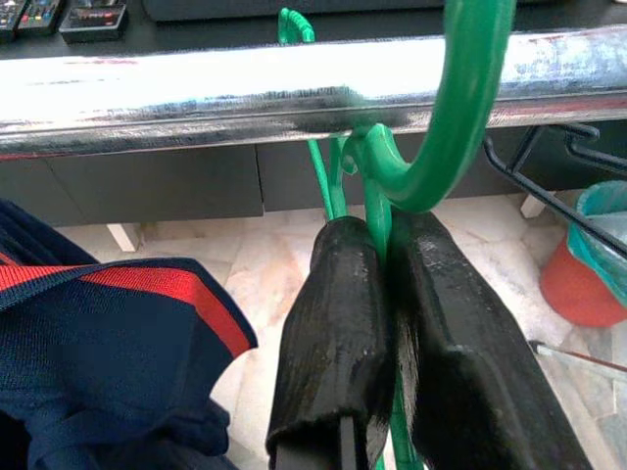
Range to pixel column 85, row 64? A rough figure will do.
Pixel column 85, row 64 sits about 0.10 metres away.

How far is pixel column 558, row 256 from me, looking through this camera? A rough figure will do.
I'd estimate 0.88 metres.

Relative to the camera, is pixel column 423, row 205 farther off than pixel column 585, row 336? Answer yes or no.
no

camera to pixel column 353, row 145 distance pls
A rough figure will do.
Approximately 0.10 metres.

Pixel column 353, row 145 is how far from pixel column 585, row 336? A rough figure will do.
1.11 metres

What's the distance from my viewpoint to pixel column 120, row 26? A rough figure will do.
Close to 0.65 metres.

Let me know the depth of pixel column 296, row 16. A rough figure will do.
0.16 metres from the camera.

